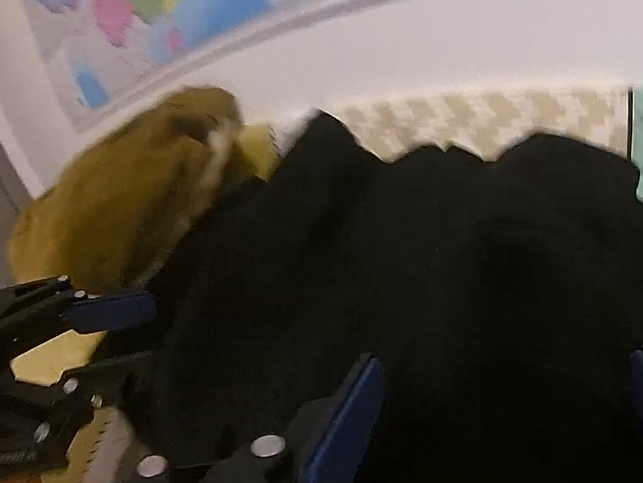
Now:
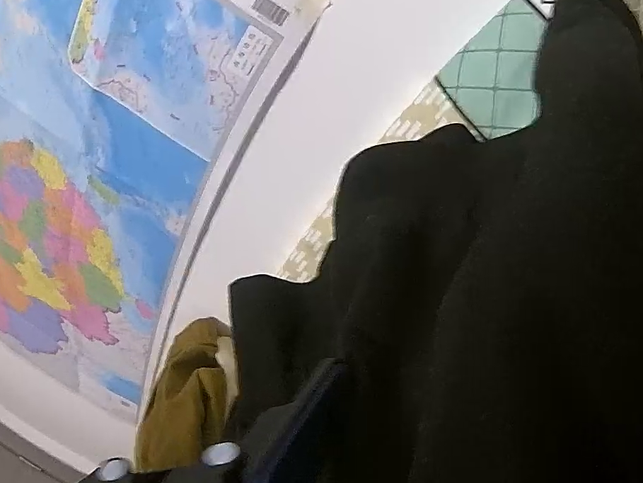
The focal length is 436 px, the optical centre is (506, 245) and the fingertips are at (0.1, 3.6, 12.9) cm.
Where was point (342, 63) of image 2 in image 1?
[570, 8]
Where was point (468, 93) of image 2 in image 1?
out of view
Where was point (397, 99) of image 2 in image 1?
[584, 74]
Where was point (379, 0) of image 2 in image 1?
out of view
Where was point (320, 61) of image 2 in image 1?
out of view
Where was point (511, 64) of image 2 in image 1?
out of view
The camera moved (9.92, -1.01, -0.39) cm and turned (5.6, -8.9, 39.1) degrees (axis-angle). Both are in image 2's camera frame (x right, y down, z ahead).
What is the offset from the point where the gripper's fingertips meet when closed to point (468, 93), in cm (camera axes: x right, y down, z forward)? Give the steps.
In image 1: out of view, so can't triangulate
Depth by eye ≈ 28.9 cm
Right of the camera ≈ -2.6 cm
Down from the camera ≈ -10.5 cm
Offset = (right, down, depth) - fingertips = (-2.6, -10.5, 28.9) - (0.1, 3.6, 12.9) = (-2.7, -14.1, 16.0) cm
Between the fingers? no
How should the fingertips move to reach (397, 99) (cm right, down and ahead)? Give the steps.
In image 1: (584, 74)
Lens distortion: small
Corrected for the turn = (584, 74) rotated by (-5.6, 8.9, -39.1) degrees = (535, 84)
Shift in x = 535 - 397 = 138 px
Pixels from centre = 535 - 506 = 29 px
Depth = (focal length · move right - pixels from centre · move ahead) / shift = (436 · 9.92 - 29 · (-0.39)) / 138 = (4325.12 - (-11.31)) / 138 = 4336.43 / 138 = 31.4 cm
Right of the camera ≈ -8.3 cm
Down from the camera ≈ -11.2 cm
Offset = (right, down, depth) - fingertips = (-8.3, -11.2, 31.4) - (0.1, 3.6, 12.9) = (-8.4, -14.8, 18.5) cm
Between the fingers? no
